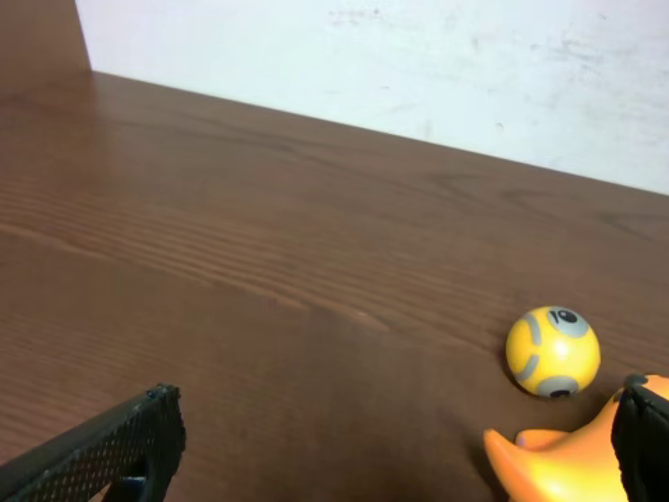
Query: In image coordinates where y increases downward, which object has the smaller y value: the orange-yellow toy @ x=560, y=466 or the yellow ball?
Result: The yellow ball
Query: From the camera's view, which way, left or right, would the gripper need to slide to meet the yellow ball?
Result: Right
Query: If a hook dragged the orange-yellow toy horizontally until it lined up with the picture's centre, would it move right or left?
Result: Left
